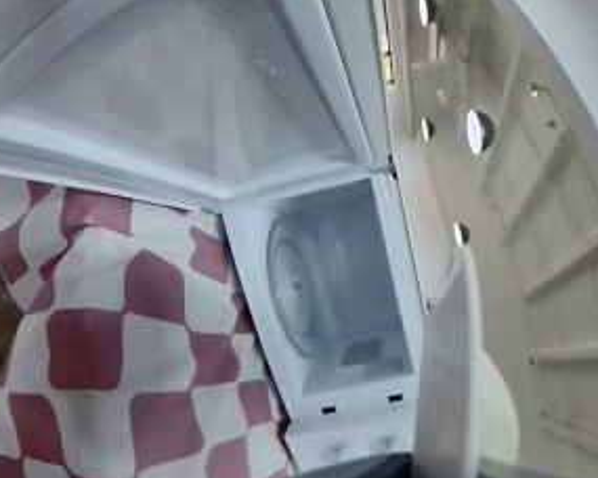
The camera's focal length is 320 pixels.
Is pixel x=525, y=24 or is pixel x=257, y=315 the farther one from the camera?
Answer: pixel x=525, y=24
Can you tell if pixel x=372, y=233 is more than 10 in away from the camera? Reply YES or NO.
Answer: YES
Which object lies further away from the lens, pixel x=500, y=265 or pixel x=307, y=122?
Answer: pixel x=500, y=265
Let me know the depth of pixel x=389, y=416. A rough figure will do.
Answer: 16 in
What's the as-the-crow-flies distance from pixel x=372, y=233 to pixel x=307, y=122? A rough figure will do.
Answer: 17 in
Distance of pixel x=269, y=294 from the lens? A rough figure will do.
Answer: 18 in
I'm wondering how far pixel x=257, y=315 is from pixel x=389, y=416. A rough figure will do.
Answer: 10 in
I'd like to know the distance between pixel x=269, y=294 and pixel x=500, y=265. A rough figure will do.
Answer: 221 in
